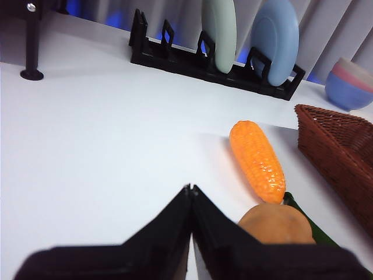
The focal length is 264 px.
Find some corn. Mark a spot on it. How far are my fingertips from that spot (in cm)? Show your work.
Where the fingertips would meet: pixel (190, 193), depth: about 13.3 cm
Corn: pixel (258, 159), depth: about 31.6 cm
Forward = object depth - fingertip depth = 31.6 - 13.3 = 18.3 cm
Right of the fingertips: about 8.0 cm
Down from the fingertips: about -0.4 cm
Distance = sqrt(forward^2 + right^2 + down^2) = sqrt(18.3^2 + 8.0^2 + (-0.4)^2) = 20.0 cm
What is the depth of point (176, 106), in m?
0.45
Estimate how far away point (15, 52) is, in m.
0.41
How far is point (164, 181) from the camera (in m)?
0.29
